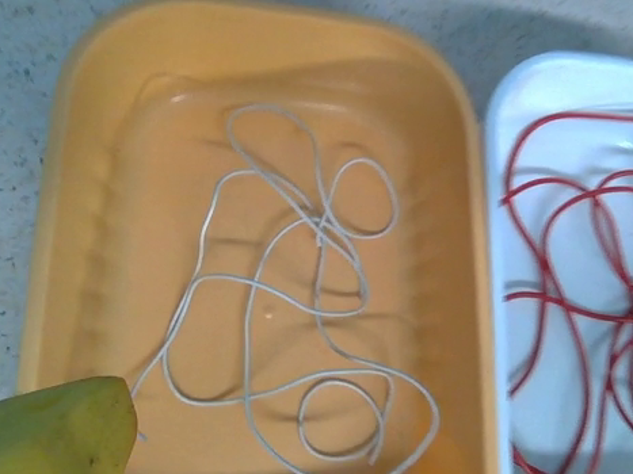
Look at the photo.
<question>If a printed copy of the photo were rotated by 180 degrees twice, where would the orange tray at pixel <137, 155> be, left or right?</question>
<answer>Left.</answer>
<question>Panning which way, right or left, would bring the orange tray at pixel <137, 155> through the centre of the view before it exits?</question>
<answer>Left.</answer>
